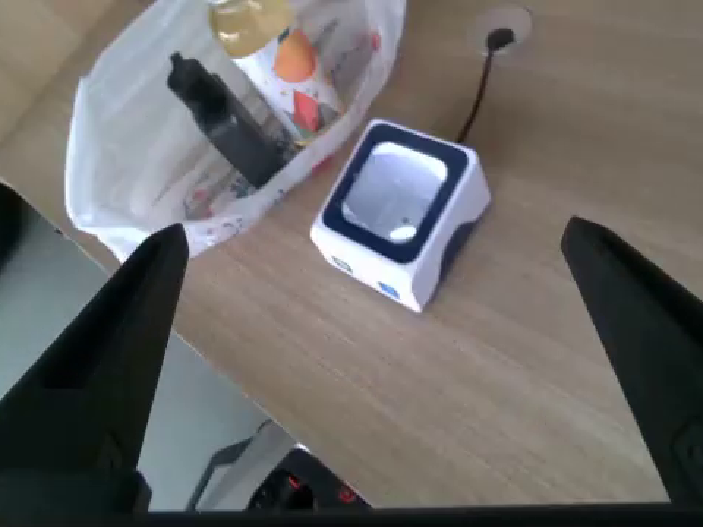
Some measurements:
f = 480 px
> Pixel (687, 268) and pixel (324, 44): which of them is farther from the lens?
pixel (324, 44)
> Where along the depth axis is pixel (21, 409), counting from the camera?
about 0.070 m
> What distance separates pixel (444, 410) from the camera?
about 0.345 m
> Looking at this photo, what's the depth of pixel (454, 401)?
about 0.346 m
> Tell me how far into the scene pixel (325, 205) sits, measured from the camera.
about 0.371 m
> Tell me the distance from the camera to pixel (331, 450).
about 0.354 m
> What's the spatial distance between pixel (21, 409) and pixel (324, 44)?
about 0.526 m
